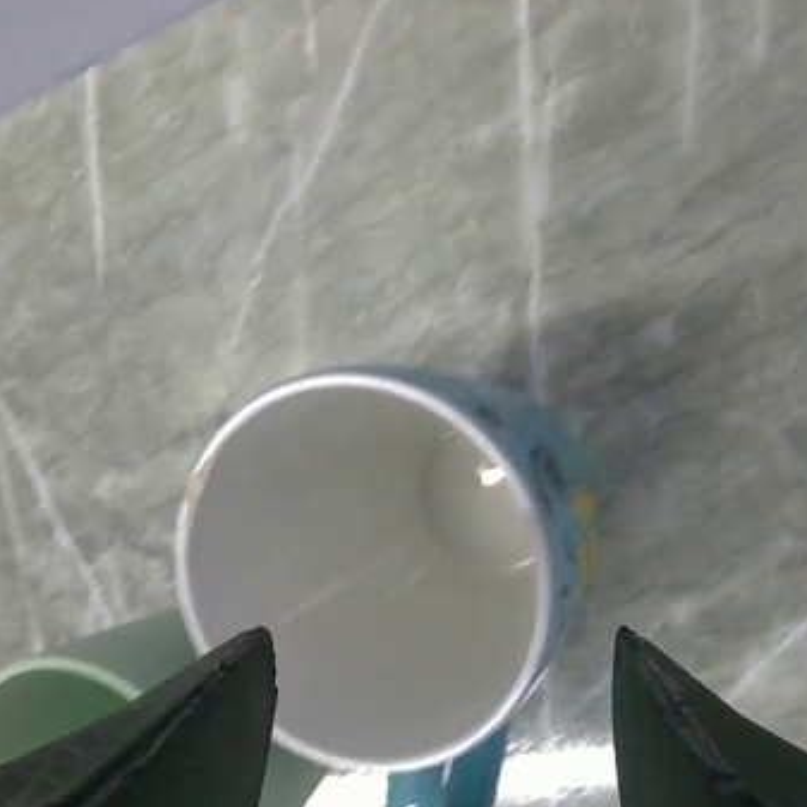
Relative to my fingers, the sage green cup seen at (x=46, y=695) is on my left.
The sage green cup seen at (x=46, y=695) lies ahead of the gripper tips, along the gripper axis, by 4.0cm.
